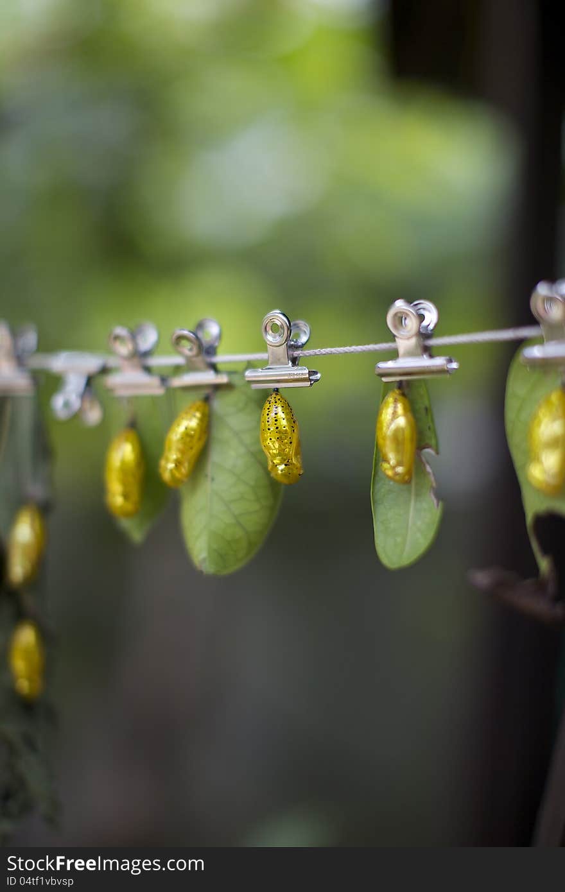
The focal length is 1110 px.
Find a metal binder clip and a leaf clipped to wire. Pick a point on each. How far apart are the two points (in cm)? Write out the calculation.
Metal binder clip: at (413, 343), depth: about 34.8 cm
Leaf clipped to wire: at (230, 485), depth: about 38.8 cm
Offset across the image: about 7.5 cm
Depth offset = 38.8 - 34.8 = 4.0 cm
Total distance = sqrt(offset across the image^2 + depth offset^2) = sqrt(7.5^2 + 4.0^2) = 8.5 cm
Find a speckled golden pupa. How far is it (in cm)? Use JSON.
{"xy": [396, 437], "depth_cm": 34.7}
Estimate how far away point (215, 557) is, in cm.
38.6
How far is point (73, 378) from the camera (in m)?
0.420
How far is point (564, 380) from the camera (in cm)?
33.0
